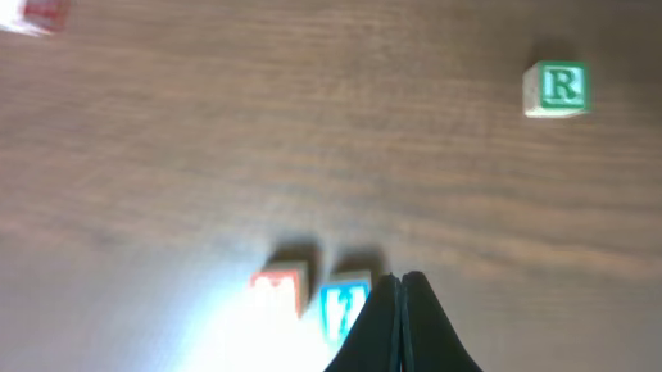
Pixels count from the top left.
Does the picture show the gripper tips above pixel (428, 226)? no
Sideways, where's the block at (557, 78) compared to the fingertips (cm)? 10 cm right
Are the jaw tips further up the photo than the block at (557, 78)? no
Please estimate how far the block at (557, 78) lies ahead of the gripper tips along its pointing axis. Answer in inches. ~7 in
